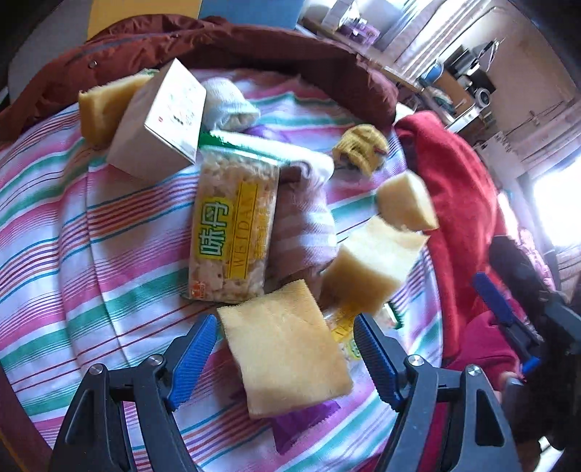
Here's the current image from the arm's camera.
**how far away is the sponge @ [285, 349] from the camera in this shot
Roughly is fine.**
115 millimeters.

**Determine the distance from point [149, 293] to the sponge @ [285, 349]. Roughly is fine.**
98 millimeters.

**How far does point [276, 97] lie from the point of view of this shot? Roughly is fine.**
252 millimeters.

